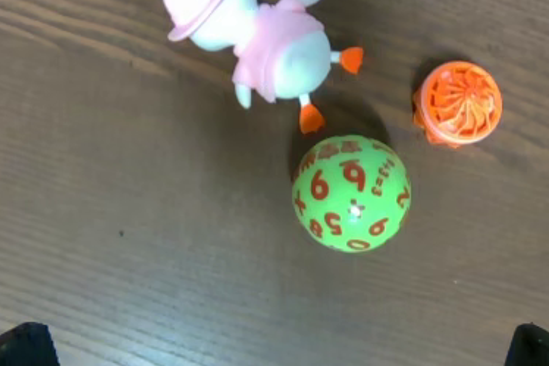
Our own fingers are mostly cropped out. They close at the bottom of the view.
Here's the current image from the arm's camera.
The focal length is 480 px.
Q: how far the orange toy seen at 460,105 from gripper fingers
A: Roughly 9.7 inches
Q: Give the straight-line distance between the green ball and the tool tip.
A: Roughly 6.1 inches
